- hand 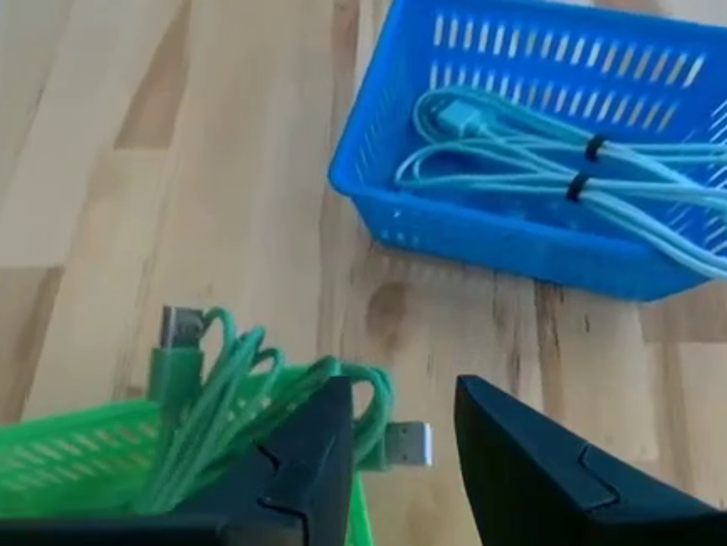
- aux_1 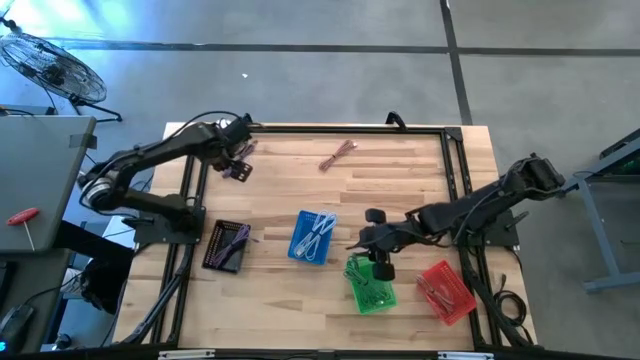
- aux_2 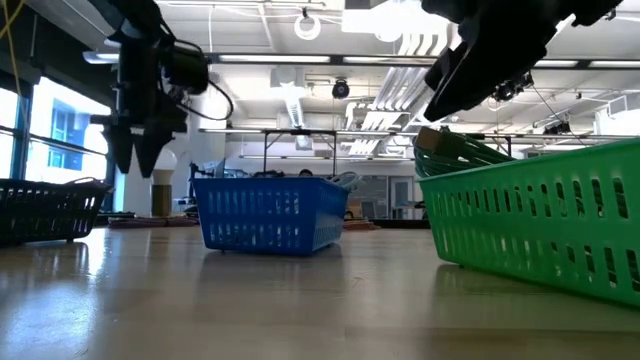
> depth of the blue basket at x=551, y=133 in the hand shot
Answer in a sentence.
In camera coordinates, the blue basket at x=551, y=133 in the hand shot has a depth of 23.9 centimetres.
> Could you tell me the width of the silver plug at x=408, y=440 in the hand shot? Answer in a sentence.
A grasp on the silver plug at x=408, y=440 in the hand shot requires a jaw opening of about 1.3 centimetres.
